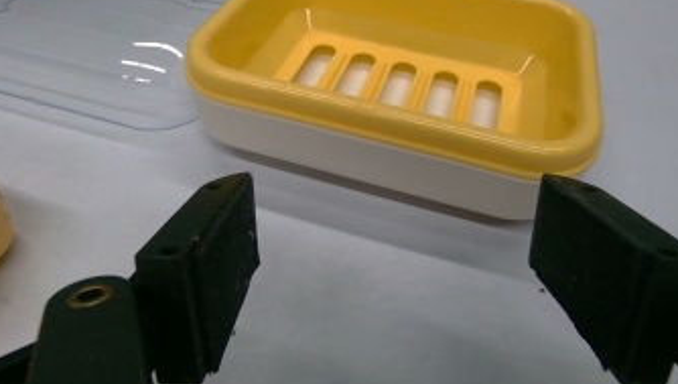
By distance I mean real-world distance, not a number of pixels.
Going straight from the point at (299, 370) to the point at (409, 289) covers 3.8cm.
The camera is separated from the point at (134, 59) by 19.5cm.
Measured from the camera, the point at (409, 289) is 12.8cm away.
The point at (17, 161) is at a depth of 15.6cm.
